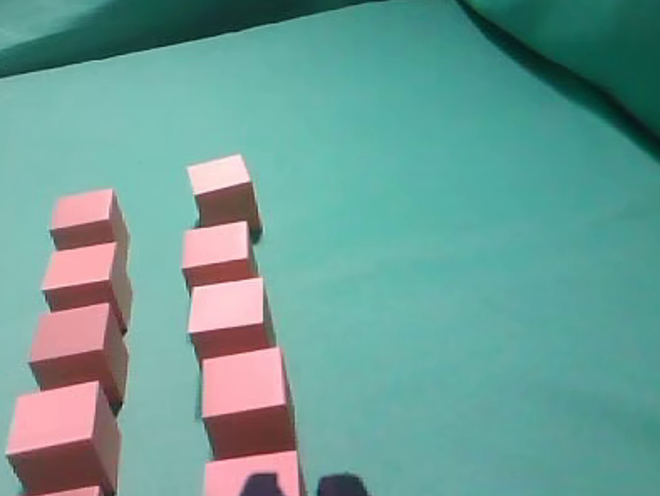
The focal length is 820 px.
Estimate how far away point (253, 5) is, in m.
0.667
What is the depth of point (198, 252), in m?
0.363
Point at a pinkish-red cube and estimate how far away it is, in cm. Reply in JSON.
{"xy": [245, 384], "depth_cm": 28.8}
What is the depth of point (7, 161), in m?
0.520
